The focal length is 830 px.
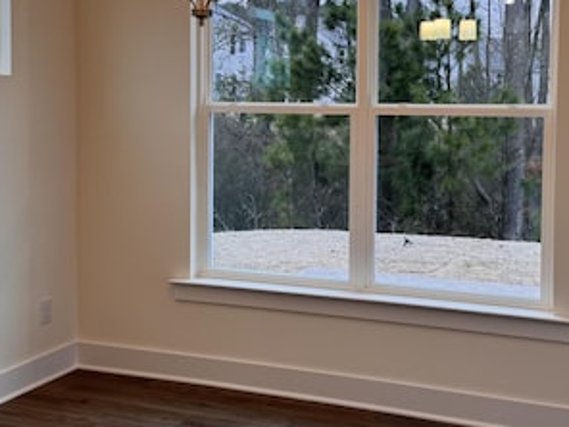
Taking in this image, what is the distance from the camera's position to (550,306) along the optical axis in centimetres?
350

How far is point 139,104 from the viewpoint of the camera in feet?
13.5

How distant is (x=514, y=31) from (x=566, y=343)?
1328 mm

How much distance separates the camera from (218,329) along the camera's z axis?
4.12m

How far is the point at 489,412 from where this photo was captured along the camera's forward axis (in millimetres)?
3606

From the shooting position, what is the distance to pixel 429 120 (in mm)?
3661

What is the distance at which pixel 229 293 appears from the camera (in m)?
4.05

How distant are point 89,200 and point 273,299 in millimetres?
1125

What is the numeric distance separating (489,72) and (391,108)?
462 millimetres

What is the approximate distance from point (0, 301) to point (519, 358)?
7.68 feet

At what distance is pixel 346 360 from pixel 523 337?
0.82 m

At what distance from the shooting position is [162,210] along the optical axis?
4160mm

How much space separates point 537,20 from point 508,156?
1.95ft

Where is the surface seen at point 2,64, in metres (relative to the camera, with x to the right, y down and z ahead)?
(-1.29, -0.68, 3.79)

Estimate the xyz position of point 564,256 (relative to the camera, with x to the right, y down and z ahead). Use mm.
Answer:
(1160, 178, 3409)

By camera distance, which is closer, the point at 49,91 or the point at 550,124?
the point at 550,124

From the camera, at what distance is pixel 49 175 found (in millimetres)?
4119

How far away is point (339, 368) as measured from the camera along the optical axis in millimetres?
3886

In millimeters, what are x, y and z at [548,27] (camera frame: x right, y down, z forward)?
(1117, -783, 3403)

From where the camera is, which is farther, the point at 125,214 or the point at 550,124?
the point at 125,214
